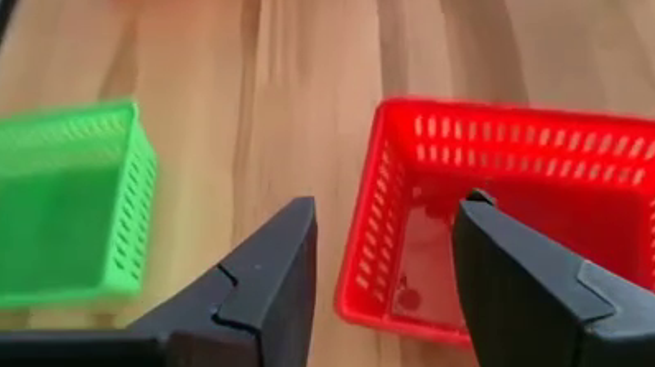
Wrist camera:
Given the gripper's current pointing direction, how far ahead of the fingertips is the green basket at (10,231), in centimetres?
20.1 cm

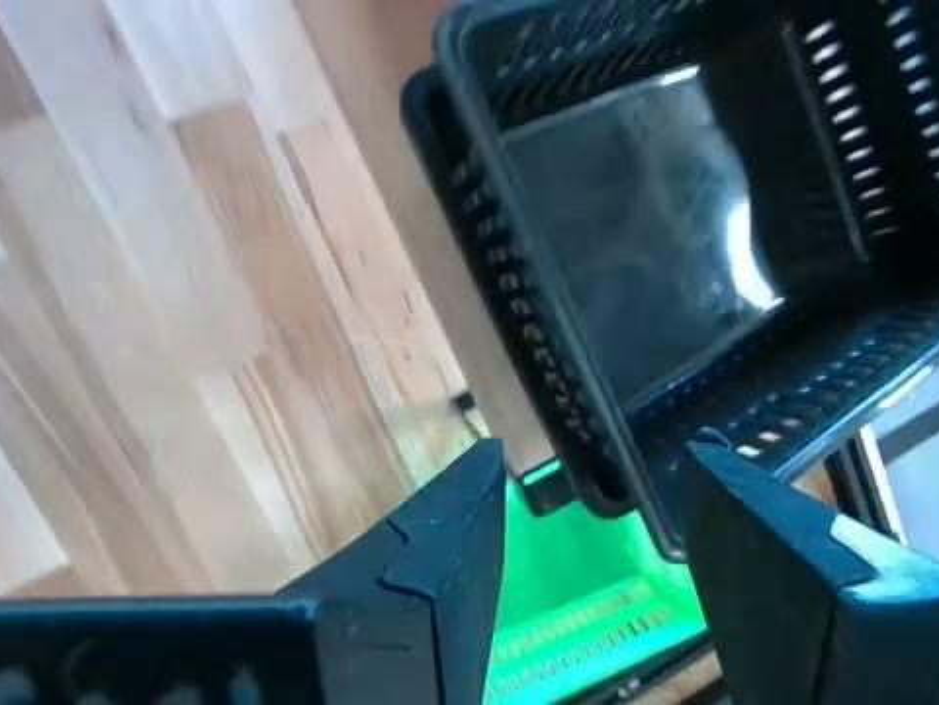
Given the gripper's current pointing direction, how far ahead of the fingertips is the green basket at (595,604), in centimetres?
21.4 cm

